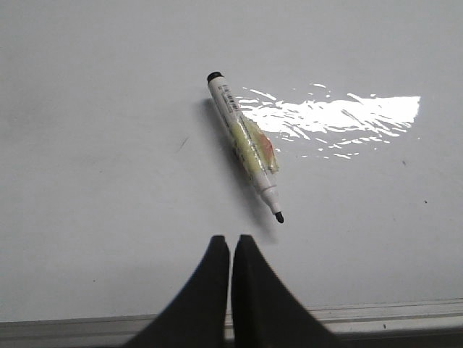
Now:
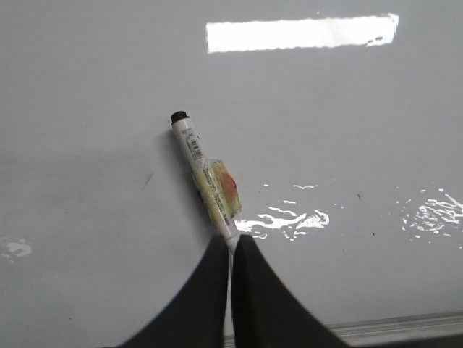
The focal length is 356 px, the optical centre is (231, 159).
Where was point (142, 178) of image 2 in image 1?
[177, 141]
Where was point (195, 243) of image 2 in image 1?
[231, 205]
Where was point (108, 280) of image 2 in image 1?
[139, 239]
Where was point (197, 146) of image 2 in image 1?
[232, 101]
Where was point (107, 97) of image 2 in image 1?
[148, 71]
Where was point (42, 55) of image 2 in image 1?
[93, 38]
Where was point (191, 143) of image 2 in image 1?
[227, 97]
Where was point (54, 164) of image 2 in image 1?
[94, 127]
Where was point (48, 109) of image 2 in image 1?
[94, 80]
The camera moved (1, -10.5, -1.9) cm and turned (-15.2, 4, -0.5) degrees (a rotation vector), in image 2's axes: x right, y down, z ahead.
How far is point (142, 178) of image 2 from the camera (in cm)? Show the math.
In image 1: (177, 141)
Lens distortion: small
Without the rotation = (177, 141) rotated by (15.2, -4, 0.5) degrees = (148, 41)
Parallax in y = 41 − 178 = -137 px
Pixels from centre = 41 − 159 = -118 px
Depth = (focal length × move down − pixels from centre × move ahead) / parallax = (356 × (-10.5) − (-118) × (-1.9)) / (-137) = (-3738 − 224.2) / (-137) = -3962.2 / (-137) = 28.9 cm
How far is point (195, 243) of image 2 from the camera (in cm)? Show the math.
In image 1: (231, 205)
Lens distortion: small
Without the rotation = (231, 205) rotated by (15.2, -4, 0.5) degrees = (206, 110)
Parallax in y = 110 − 243 = -133 px
Pixels from centre = 110 − 159 = -49 px
Depth = (focal length × move down − pixels from centre × move ahead) / parallax = (356 × (-10.5) − (-49) × (-1.9)) / (-133) = (-3738 − 93.1) / (-133) = -3831.1 / (-133) = 28.8 cm
